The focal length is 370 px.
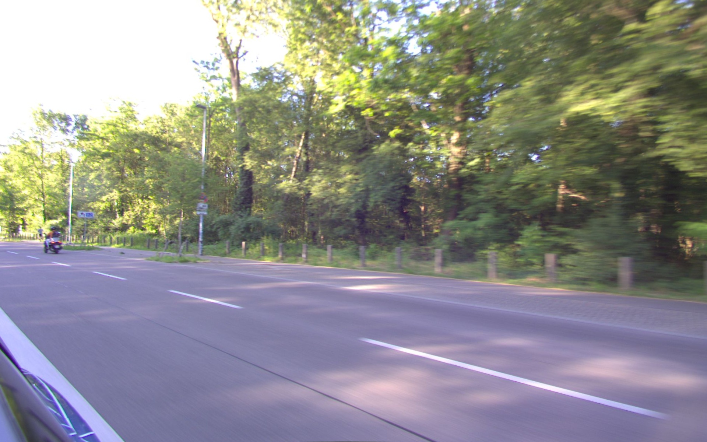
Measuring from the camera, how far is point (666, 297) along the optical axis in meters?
8.29

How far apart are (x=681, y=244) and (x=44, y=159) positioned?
68.2 metres

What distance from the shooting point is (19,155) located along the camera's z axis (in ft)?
177

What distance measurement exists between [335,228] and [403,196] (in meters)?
6.40

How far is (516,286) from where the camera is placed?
33.4 ft

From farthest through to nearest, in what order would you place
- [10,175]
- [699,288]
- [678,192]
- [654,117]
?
1. [10,175]
2. [678,192]
3. [654,117]
4. [699,288]

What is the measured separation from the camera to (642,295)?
858cm

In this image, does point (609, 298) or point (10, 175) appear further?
point (10, 175)

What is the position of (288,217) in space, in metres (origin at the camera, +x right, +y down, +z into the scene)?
(-4.48, -0.16, 27.42)

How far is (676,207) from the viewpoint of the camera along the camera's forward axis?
41.8 ft

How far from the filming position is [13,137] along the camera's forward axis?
51640 mm

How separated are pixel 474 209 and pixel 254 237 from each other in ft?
42.9

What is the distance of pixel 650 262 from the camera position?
950 cm

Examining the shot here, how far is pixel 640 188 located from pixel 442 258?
20.7 ft

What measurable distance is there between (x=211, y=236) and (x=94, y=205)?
3008cm

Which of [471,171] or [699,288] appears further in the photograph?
[471,171]

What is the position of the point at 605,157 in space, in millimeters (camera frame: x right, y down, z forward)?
(7459, -1741, 10649)

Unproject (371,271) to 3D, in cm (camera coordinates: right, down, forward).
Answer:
(87, 187, 1372)

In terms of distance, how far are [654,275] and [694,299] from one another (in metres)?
2.02

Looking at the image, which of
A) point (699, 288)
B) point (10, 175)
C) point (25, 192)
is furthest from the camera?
point (10, 175)

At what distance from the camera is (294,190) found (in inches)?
847

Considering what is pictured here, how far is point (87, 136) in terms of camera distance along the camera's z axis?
45.3 metres

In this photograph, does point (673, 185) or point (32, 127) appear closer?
point (673, 185)
